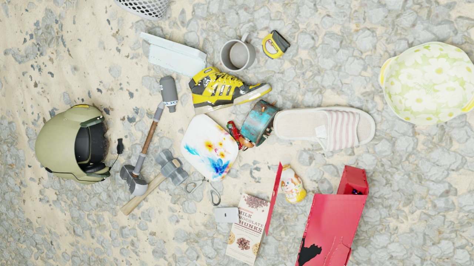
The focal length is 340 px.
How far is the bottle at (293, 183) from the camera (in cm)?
97.2
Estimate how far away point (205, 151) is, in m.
1.030
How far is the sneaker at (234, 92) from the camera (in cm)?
94.9
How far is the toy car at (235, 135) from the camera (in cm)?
100.7
